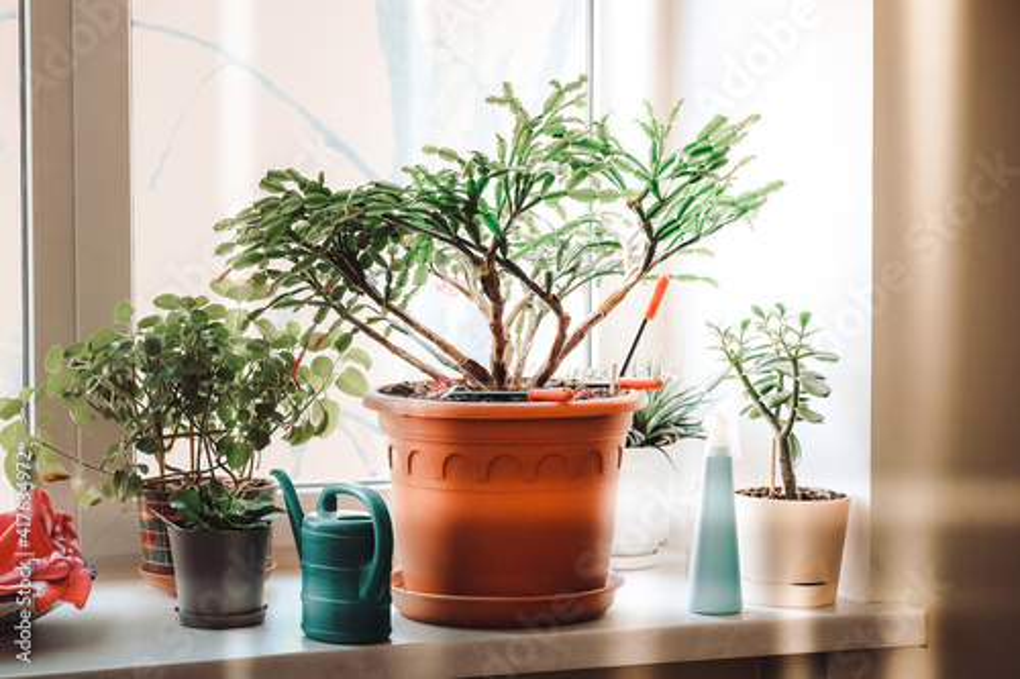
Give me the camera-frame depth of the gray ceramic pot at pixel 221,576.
~1.81 m.
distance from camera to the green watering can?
~1.77 m.
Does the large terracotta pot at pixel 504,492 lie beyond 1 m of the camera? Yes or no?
Yes.
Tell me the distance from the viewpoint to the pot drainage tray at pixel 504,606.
~1.82 m.
